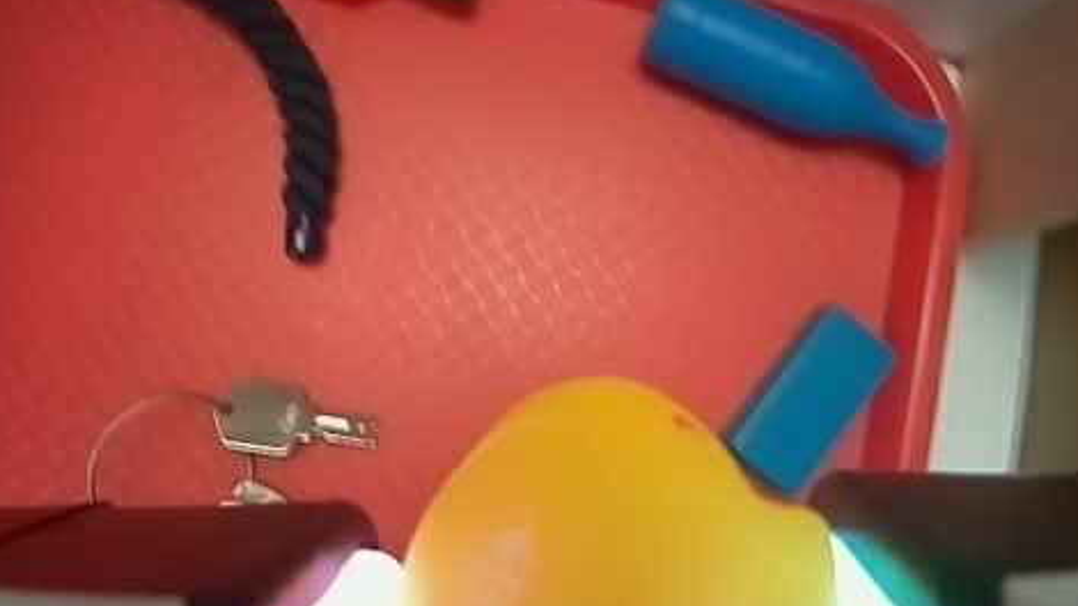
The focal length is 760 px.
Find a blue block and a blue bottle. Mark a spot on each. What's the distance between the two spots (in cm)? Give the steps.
Blue block: at (810, 395), depth ≈ 25.6 cm
Blue bottle: at (783, 70), depth ≈ 25.7 cm
Difference in the image plane ≈ 11.2 cm
Depth difference = 25.7 − 25.6 = 0.1 cm
Distance = √(difference in the image plane² + depth difference²) = √(11.2² + 0.1²) = 11.2 cm
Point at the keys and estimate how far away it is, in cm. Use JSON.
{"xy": [280, 416], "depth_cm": 24.3}
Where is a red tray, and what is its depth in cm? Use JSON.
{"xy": [556, 244], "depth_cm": 26.6}
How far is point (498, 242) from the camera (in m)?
0.264
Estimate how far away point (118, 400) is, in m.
0.245
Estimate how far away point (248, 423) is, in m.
0.241
